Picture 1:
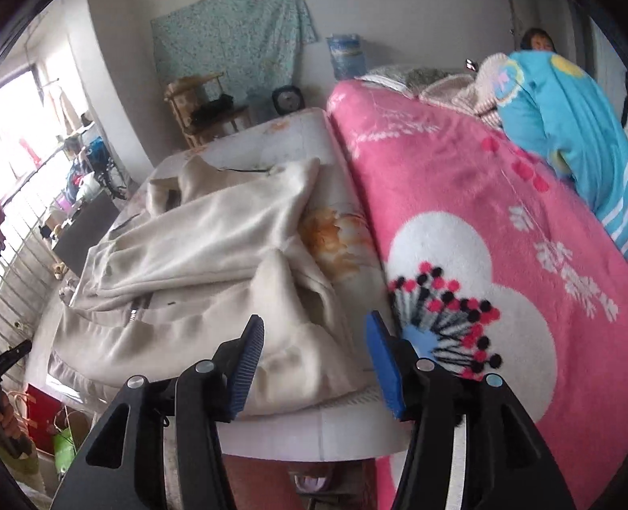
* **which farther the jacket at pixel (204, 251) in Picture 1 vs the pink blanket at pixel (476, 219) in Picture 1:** the jacket
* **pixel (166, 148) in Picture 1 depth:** 162.3 centimeters
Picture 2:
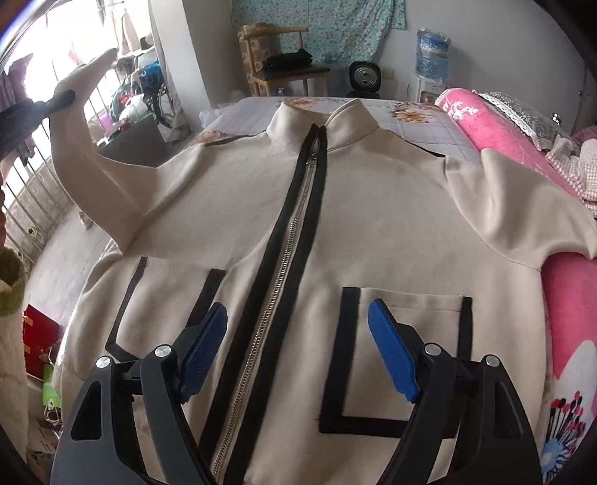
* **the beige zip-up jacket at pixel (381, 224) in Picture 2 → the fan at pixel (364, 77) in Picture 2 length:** 166.7 centimeters
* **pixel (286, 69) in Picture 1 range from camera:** 154.5 centimeters
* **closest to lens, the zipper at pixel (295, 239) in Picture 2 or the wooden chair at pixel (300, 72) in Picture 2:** the zipper
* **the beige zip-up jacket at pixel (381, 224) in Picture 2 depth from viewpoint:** 22.4 centimeters
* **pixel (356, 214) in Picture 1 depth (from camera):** 27.3 centimeters
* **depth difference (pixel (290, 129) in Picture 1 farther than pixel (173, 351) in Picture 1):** 35.4 centimeters
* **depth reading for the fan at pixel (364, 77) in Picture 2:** 128.4 centimeters
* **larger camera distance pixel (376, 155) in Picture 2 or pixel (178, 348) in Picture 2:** pixel (376, 155) in Picture 2
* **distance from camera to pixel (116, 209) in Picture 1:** 125.5 centimeters
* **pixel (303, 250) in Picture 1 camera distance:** 23.3 centimeters
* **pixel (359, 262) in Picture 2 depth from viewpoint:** 19.7 centimeters
